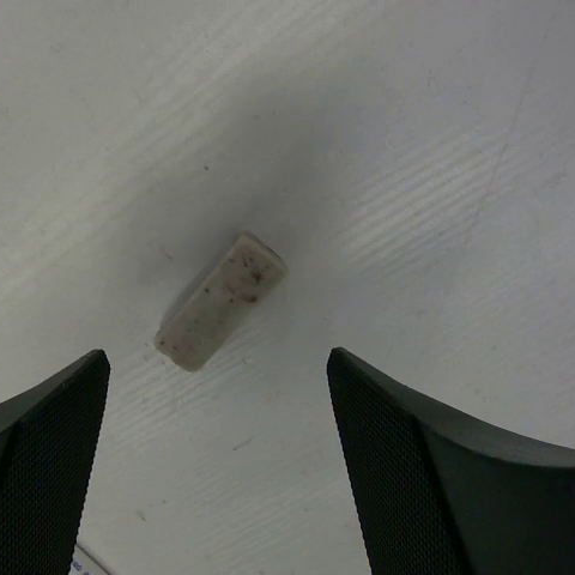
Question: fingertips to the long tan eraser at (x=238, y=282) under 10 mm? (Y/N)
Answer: N

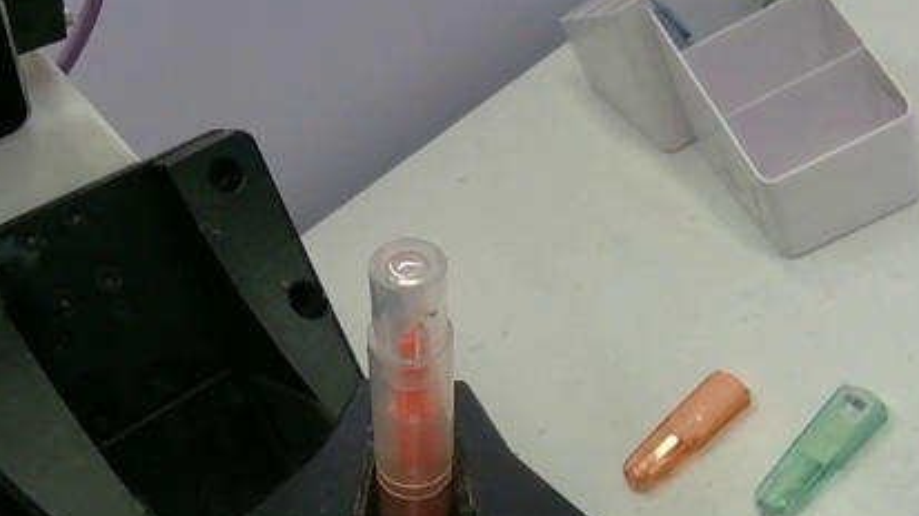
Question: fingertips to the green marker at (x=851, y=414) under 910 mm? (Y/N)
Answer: Y

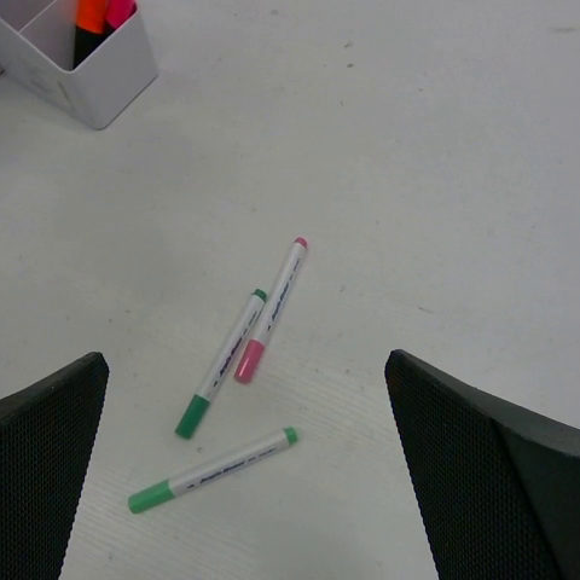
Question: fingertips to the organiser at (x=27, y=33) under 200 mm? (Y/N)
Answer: N

